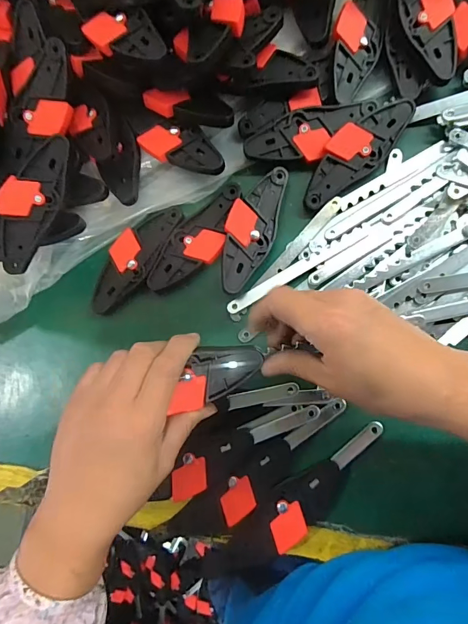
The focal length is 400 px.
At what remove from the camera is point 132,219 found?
15.85 inches

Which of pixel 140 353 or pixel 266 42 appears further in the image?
pixel 266 42

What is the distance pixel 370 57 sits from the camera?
1.243 ft

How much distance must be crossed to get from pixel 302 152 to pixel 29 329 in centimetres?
32.3

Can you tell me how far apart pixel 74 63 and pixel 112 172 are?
9.6cm

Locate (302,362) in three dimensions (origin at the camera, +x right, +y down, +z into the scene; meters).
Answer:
(0.047, 0.035, 0.270)

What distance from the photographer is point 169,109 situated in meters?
0.385

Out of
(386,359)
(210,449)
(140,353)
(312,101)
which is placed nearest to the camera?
(386,359)

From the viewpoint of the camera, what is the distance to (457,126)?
35.4cm

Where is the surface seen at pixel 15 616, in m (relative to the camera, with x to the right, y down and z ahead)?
(-0.126, 0.177, 0.229)

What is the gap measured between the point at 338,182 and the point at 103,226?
230mm

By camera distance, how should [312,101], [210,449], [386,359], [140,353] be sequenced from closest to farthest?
[386,359], [140,353], [210,449], [312,101]

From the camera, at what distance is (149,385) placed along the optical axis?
10.53 inches

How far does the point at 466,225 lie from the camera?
343 millimetres

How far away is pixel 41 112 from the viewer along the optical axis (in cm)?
37.4

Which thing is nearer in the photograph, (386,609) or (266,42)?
(386,609)

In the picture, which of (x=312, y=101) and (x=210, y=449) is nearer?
(x=210, y=449)

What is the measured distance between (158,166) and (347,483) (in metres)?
0.347

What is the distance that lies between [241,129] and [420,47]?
0.169 metres

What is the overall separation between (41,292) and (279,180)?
0.263 metres

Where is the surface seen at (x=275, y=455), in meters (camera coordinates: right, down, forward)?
(0.037, 0.128, 0.350)

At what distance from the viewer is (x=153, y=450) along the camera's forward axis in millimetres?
265

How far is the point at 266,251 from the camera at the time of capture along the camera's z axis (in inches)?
14.90
